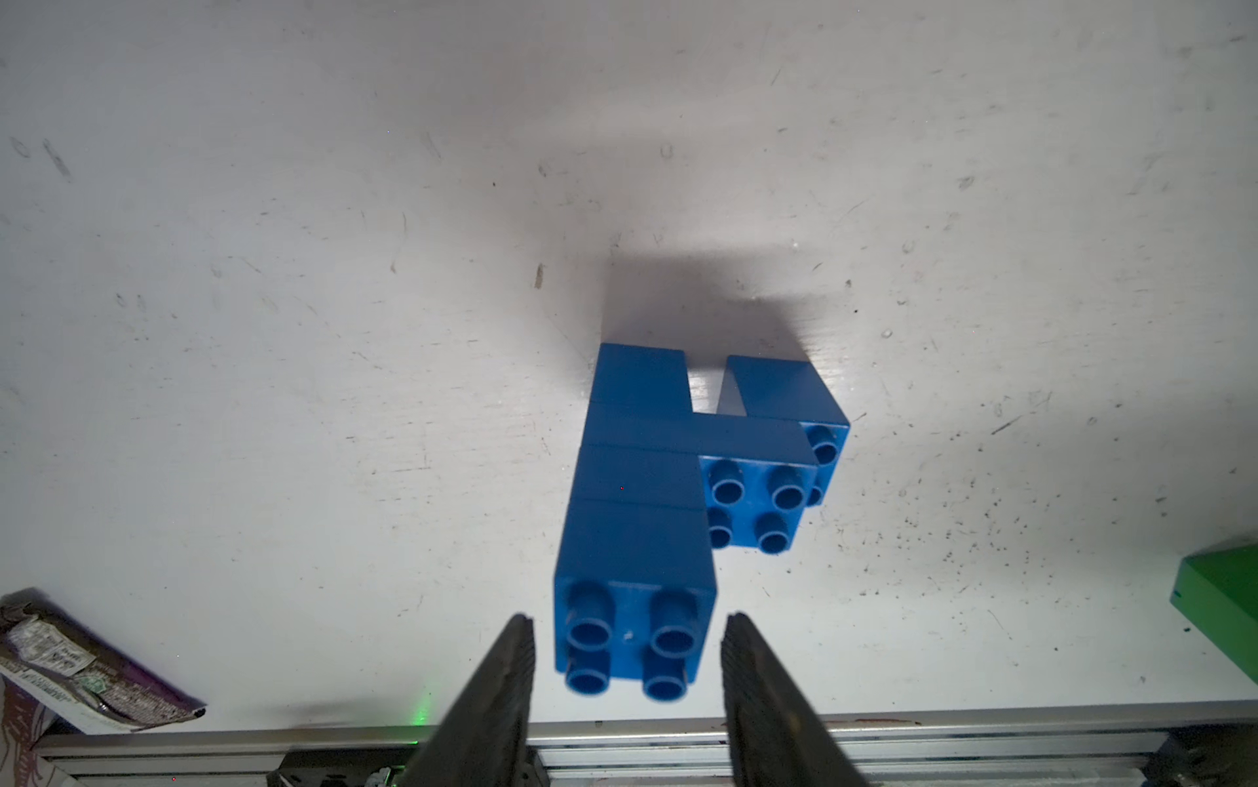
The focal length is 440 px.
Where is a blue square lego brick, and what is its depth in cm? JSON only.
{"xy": [635, 575], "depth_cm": 8.5}
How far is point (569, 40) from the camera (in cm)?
12.2
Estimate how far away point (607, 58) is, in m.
0.12
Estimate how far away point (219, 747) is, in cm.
34.0
